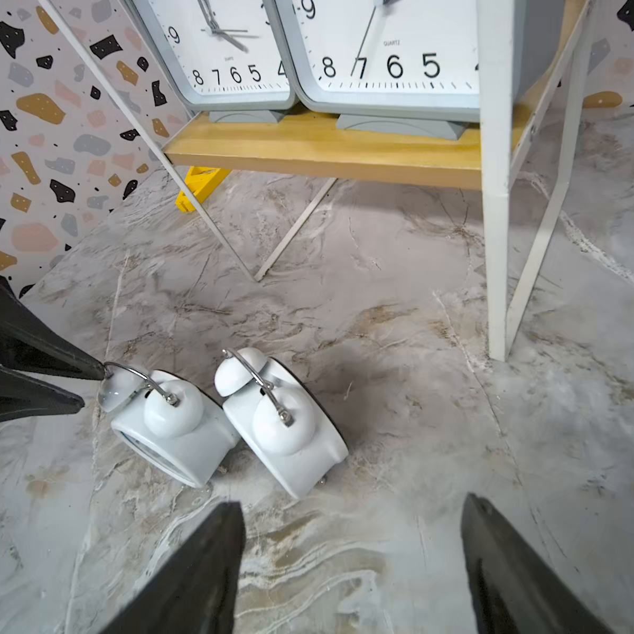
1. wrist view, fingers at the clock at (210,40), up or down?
up
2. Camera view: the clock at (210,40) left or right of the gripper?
left
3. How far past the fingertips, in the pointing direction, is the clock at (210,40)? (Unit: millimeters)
approximately 255 millimeters
